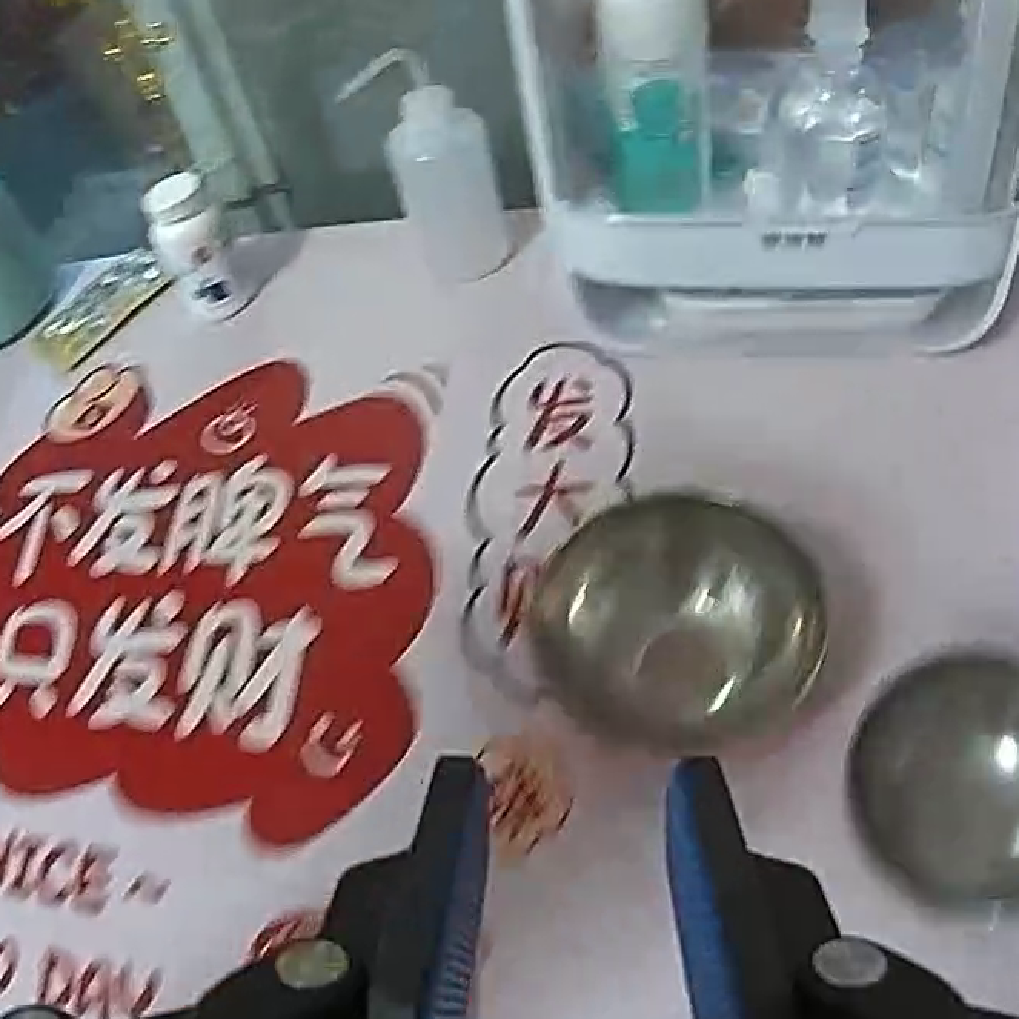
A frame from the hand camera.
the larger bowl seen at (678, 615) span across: 0.124 m
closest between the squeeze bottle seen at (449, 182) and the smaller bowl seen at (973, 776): The smaller bowl
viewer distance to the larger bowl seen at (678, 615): 0.403 m
